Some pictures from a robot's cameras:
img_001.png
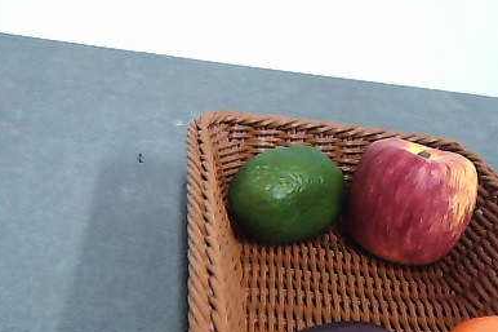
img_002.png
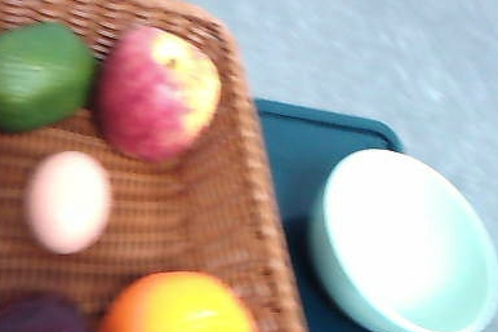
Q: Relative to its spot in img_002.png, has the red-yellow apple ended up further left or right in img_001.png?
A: Right.
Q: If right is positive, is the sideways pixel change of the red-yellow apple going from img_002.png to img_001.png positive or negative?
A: Positive.
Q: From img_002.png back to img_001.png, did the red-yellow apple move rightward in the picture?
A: Yes.
